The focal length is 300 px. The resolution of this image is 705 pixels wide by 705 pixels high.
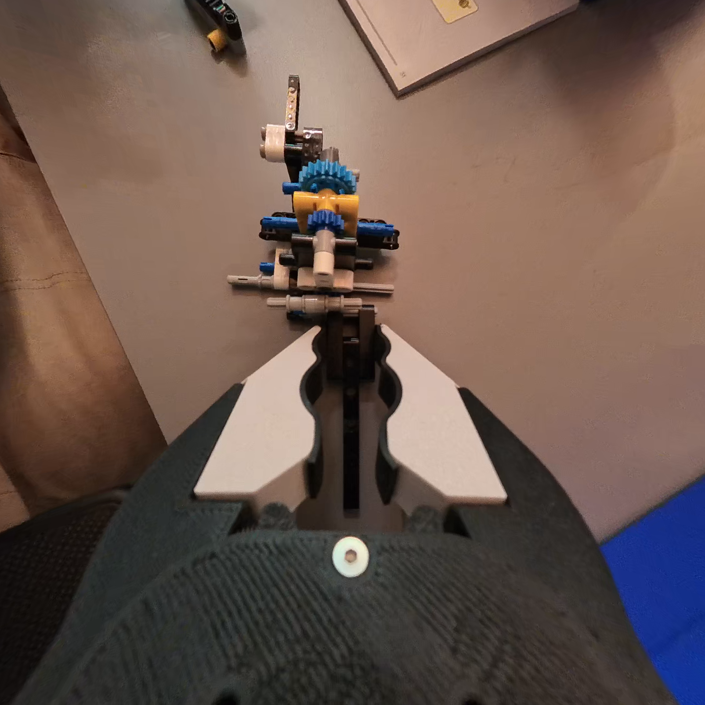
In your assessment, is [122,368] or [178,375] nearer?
[178,375]

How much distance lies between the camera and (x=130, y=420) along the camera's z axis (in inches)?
8.13

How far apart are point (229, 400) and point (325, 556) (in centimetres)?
5.3

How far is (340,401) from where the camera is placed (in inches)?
6.15

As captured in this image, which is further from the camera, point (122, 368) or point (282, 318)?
point (122, 368)

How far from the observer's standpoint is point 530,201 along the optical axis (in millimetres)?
170

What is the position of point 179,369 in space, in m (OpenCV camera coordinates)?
(-0.091, 0.009, 0.155)

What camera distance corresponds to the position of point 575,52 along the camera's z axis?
0.179 meters

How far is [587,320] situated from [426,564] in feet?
0.574

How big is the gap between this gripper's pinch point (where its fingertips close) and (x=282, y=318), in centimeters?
3.8

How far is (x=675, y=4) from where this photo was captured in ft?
0.602

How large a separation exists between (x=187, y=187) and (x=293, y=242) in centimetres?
10.3

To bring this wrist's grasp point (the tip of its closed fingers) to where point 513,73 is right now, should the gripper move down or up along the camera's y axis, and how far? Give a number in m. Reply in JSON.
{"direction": "up", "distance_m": 0.152}

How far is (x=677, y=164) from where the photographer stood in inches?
6.89

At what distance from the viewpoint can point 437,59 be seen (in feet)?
0.562

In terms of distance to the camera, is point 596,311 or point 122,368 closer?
point 596,311

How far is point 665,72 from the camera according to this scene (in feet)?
0.589

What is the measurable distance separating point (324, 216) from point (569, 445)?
0.555 feet

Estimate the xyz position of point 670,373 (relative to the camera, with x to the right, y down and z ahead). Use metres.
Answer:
(0.176, 0.012, 0.164)

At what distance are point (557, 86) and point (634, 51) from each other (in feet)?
0.180

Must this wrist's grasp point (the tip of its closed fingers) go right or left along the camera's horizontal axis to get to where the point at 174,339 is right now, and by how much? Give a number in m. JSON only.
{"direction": "left", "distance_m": 0.094}

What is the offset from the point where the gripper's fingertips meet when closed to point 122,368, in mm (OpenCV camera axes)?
(-152, 25, 43)

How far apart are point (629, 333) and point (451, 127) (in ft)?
0.510

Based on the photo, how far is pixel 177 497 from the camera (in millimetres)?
62

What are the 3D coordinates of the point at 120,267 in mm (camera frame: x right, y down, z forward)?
(-124, -45, 158)
